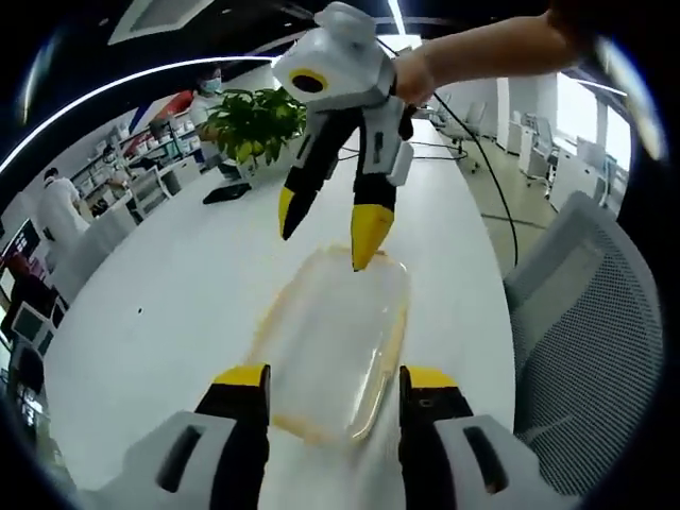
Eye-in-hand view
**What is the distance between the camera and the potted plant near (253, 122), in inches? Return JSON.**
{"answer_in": 20.8}

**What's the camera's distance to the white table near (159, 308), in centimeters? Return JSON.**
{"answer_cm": 30.5}

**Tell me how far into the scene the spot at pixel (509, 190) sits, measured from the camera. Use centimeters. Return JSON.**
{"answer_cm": 215.7}

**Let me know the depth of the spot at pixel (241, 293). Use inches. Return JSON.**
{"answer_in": 12.2}

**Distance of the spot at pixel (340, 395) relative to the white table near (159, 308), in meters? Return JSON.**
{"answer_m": 0.344}

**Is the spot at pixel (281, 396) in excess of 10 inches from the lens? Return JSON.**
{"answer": false}

